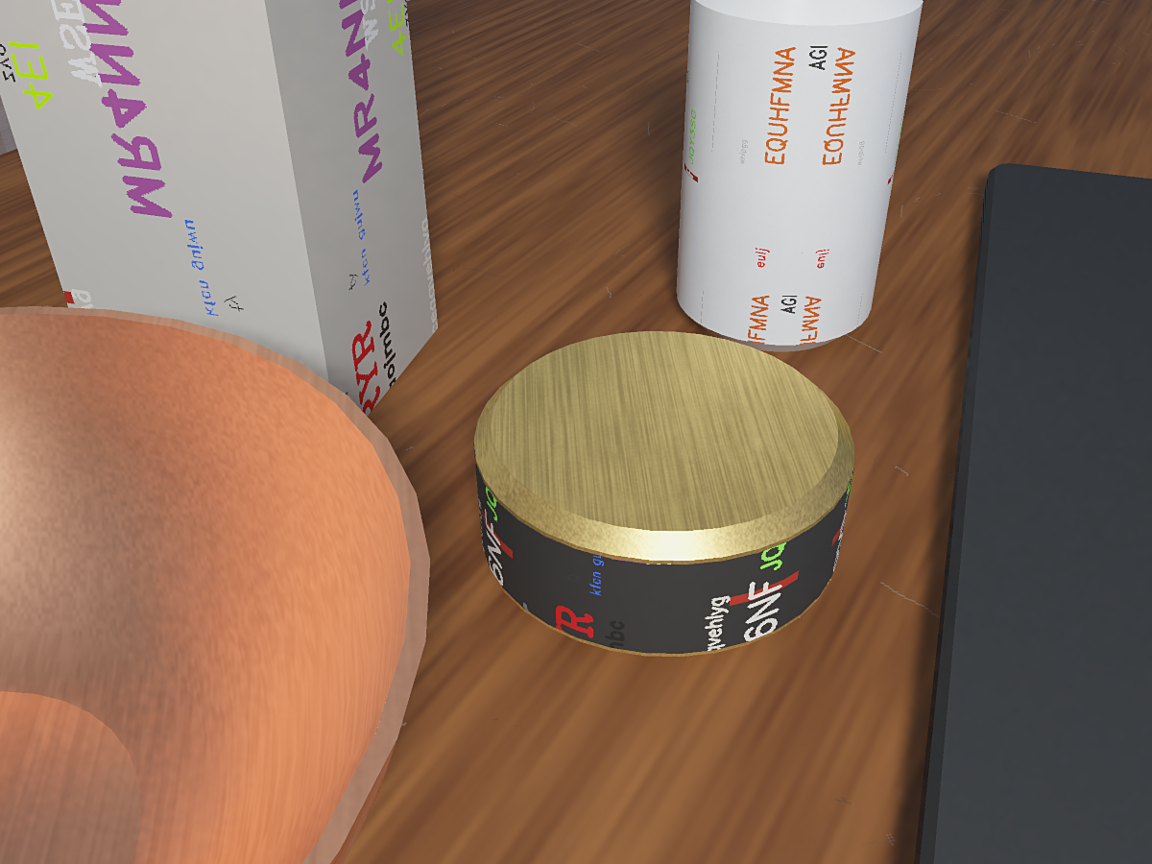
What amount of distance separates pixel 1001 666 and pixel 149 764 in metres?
0.17

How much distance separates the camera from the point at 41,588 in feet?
0.77

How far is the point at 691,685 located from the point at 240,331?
145 millimetres

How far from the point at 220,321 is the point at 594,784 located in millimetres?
153

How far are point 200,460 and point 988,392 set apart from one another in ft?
0.66

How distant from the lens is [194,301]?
0.913ft

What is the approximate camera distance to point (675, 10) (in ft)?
2.13

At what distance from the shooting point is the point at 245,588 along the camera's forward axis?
0.22 m

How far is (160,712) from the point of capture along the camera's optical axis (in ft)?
0.70

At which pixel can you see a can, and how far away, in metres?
(662, 492), 0.222 metres

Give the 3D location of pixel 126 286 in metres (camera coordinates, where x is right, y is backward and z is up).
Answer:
(-0.116, -0.282, 0.038)

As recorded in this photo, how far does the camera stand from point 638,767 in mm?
210

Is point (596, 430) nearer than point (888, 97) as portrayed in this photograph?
Yes

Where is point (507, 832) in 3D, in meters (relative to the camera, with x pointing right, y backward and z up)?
(-0.013, -0.198, -0.073)

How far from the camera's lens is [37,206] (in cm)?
27.6

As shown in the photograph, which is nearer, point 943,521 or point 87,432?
point 87,432

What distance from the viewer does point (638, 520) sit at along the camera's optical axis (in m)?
0.21

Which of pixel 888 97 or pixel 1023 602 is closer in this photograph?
pixel 1023 602
